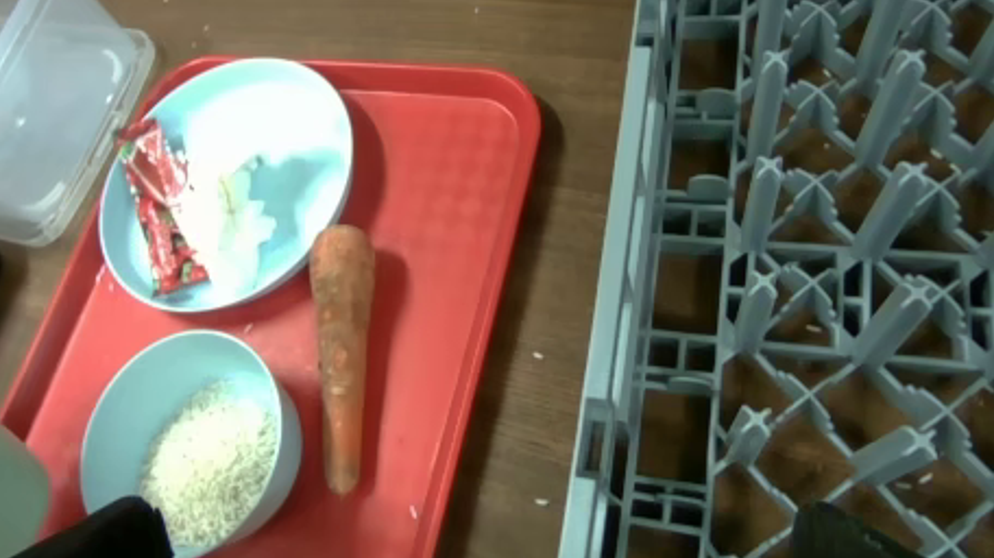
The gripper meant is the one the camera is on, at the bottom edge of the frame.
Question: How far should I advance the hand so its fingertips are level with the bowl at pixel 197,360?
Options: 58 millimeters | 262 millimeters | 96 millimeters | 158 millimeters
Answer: 262 millimeters

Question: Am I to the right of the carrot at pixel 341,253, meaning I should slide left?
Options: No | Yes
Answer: Yes

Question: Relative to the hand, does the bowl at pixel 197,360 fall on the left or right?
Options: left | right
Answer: left

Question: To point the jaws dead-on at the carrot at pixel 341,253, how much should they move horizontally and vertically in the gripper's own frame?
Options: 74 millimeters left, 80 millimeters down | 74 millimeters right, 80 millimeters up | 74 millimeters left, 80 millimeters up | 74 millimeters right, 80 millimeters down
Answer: 74 millimeters left, 80 millimeters down

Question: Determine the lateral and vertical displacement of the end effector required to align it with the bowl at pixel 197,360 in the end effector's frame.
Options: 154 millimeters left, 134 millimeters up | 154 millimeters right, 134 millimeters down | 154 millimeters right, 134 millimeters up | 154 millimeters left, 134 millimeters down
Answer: 154 millimeters left, 134 millimeters down

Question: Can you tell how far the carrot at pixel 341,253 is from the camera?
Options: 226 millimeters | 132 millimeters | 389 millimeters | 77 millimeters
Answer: 389 millimeters

